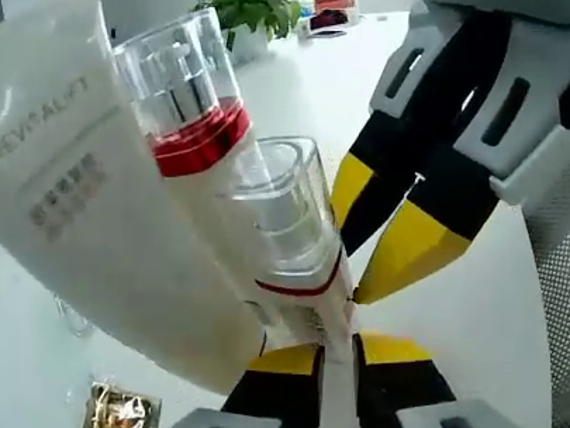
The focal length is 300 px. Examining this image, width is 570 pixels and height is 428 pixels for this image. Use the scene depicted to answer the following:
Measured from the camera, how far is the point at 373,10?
1.726 metres

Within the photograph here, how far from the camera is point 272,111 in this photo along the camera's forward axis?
17.24 inches

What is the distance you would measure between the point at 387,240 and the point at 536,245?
0.522ft

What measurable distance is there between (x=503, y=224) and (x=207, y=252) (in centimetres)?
19.8

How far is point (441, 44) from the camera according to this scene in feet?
0.302

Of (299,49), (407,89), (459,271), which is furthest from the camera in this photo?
(299,49)

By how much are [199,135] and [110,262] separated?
0.048 meters

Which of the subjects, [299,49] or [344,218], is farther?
[299,49]

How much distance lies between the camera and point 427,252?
0.277 ft

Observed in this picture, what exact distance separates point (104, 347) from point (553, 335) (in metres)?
0.315

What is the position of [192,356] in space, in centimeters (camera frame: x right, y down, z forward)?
(-3.5, 5.0, 9.4)

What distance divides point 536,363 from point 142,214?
7.49 inches

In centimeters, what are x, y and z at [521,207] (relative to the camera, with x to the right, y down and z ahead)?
(18.1, -0.3, 17.7)

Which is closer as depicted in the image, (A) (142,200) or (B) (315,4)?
(A) (142,200)

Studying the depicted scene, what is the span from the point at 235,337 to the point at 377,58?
0.630m

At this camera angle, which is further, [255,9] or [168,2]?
[168,2]

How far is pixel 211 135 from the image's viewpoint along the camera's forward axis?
93 millimetres

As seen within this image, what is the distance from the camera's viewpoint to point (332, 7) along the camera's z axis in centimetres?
120.4

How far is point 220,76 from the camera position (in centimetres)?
9.6

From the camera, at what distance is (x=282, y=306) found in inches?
4.17

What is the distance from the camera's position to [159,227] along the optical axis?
0.082 meters

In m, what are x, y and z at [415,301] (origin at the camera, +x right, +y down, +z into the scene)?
(0.076, 0.053, 0.159)

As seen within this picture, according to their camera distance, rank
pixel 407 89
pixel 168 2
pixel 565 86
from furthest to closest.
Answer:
pixel 168 2
pixel 407 89
pixel 565 86
